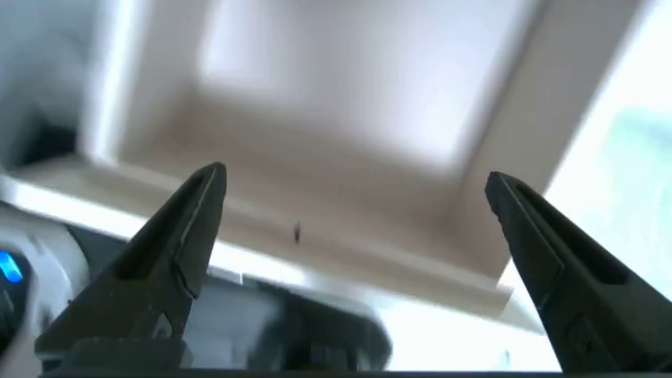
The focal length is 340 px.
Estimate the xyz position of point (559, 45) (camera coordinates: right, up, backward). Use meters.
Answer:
(0.206, 0.131, -0.312)

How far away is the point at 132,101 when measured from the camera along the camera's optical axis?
255mm

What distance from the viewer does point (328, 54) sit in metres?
0.373

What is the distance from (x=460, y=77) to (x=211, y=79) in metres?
0.279

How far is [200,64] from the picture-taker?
36.2 cm

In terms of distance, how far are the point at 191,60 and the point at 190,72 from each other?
0.013 metres

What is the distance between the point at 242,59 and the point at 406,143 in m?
0.206

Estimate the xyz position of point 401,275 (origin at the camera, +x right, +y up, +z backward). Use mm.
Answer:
(55, -72, -283)

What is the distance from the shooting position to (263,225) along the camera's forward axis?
27.2 centimetres

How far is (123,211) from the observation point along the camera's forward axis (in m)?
0.231

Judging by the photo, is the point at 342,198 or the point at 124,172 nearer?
the point at 124,172

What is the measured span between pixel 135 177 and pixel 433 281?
10.01 inches

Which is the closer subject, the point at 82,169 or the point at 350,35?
the point at 82,169

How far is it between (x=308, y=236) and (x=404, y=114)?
199 mm

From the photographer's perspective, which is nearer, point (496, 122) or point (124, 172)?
point (124, 172)

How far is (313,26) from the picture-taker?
36.5 centimetres

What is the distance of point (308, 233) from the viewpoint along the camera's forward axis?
0.911ft

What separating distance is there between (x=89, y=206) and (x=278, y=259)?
0.427ft

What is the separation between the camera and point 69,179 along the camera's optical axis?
0.241m

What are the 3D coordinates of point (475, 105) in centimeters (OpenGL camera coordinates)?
(16.4, 9.6, -39.9)

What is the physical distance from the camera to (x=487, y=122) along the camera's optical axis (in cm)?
38.9
